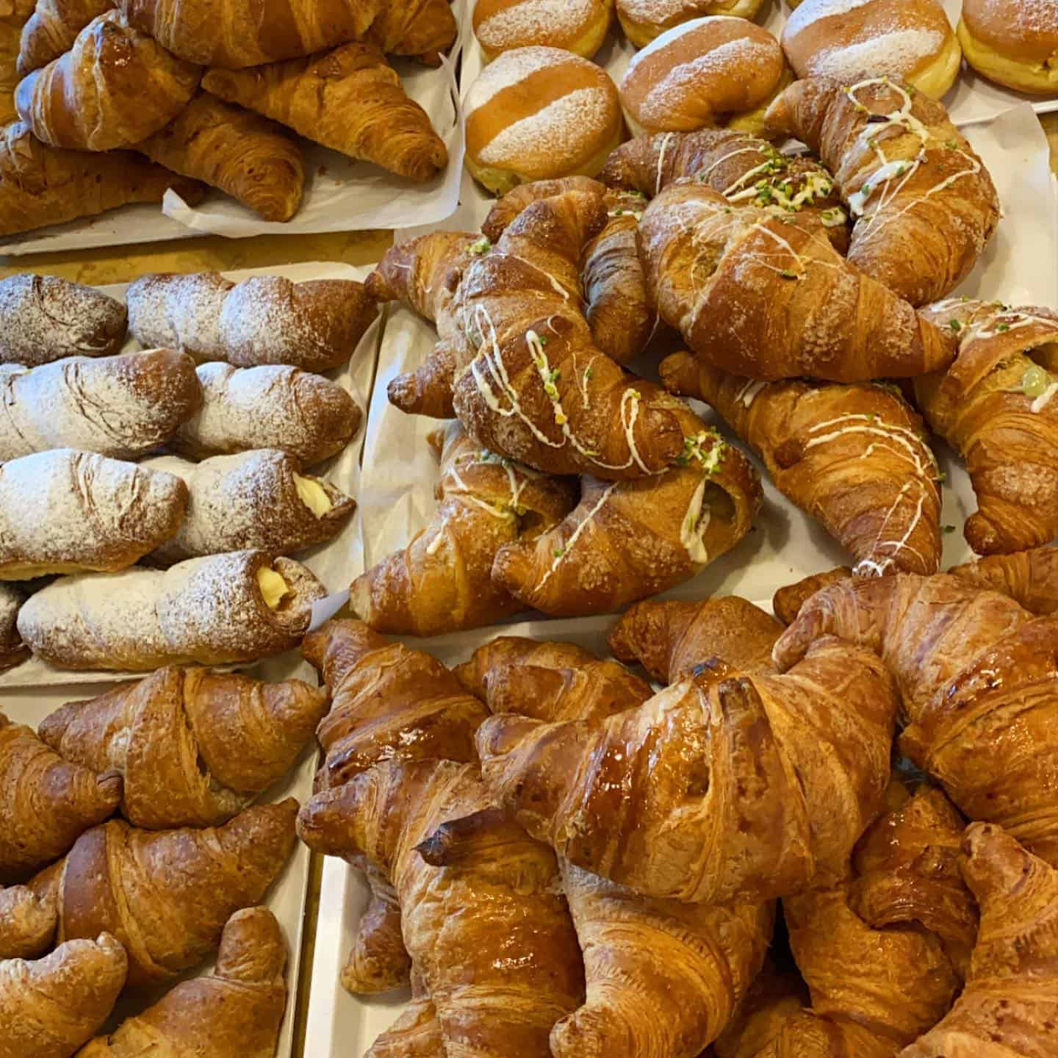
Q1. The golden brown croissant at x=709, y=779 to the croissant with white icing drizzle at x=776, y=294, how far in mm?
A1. I'd say 235 mm.

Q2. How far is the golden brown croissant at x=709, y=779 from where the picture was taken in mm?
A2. Roughly 534 mm.

